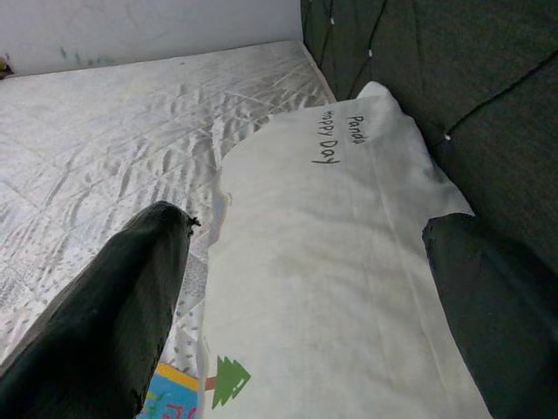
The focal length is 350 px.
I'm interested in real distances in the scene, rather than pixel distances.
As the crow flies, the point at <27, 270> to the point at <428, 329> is 0.606 metres.
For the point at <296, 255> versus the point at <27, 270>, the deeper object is the point at <27, 270>.
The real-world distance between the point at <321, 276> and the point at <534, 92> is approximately 0.225 metres.
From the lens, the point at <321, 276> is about 0.309 metres away.
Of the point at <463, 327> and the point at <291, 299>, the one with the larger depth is the point at <291, 299>.
